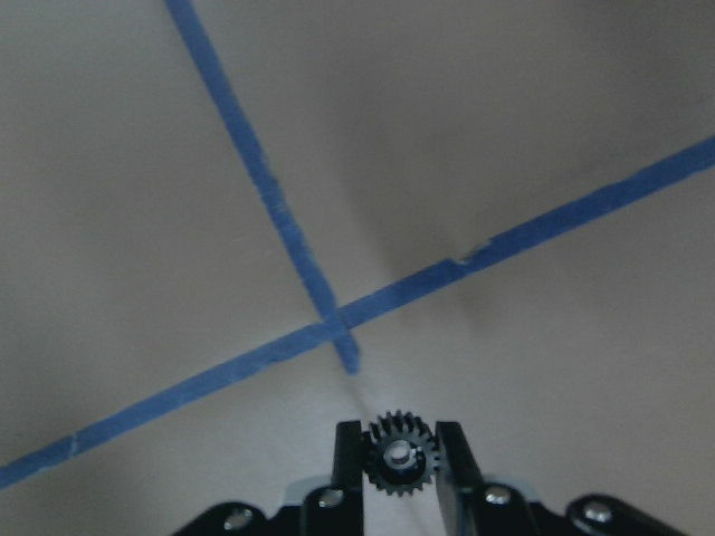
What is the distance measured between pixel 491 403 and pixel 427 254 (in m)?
0.066

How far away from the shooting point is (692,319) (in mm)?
198

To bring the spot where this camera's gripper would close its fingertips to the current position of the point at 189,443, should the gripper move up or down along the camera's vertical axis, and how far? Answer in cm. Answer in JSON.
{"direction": "down", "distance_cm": 2.0}

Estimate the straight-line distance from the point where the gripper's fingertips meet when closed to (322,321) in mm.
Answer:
72

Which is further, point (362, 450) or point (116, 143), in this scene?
point (116, 143)

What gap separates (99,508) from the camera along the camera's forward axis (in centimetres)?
24.0

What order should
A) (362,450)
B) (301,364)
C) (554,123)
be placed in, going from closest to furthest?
(362,450) → (554,123) → (301,364)

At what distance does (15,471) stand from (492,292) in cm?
23.6

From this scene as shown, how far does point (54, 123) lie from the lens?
0.223 meters

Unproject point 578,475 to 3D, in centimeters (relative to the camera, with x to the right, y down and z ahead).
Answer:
(8.9, 8.3, 20.9)

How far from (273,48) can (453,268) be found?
11.3cm

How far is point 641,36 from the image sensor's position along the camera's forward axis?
18.9 cm

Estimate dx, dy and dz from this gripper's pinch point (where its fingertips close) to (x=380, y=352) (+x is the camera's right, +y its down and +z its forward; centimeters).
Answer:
(-0.3, -2.4, 5.4)

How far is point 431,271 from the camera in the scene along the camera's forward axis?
8.20 inches

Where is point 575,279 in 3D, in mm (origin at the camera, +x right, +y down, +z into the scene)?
(84, 4, 201)

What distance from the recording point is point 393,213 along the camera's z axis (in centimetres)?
20.7

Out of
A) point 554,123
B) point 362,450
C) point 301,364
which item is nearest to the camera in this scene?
point 362,450

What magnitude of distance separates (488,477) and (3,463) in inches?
8.83

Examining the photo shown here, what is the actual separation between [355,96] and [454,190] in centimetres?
5.4

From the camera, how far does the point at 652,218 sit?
19.5 centimetres

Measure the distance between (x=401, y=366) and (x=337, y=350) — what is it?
0.027 m

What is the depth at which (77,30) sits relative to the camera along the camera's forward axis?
21.7 cm

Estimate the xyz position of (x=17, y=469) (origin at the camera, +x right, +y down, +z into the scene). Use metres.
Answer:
(-0.162, 0.095, 0.245)

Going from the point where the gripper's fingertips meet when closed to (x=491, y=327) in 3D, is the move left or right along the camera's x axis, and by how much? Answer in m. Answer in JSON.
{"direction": "right", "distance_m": 0.041}

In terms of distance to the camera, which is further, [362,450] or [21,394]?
[21,394]

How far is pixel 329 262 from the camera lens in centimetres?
21.3

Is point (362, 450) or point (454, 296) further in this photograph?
point (454, 296)
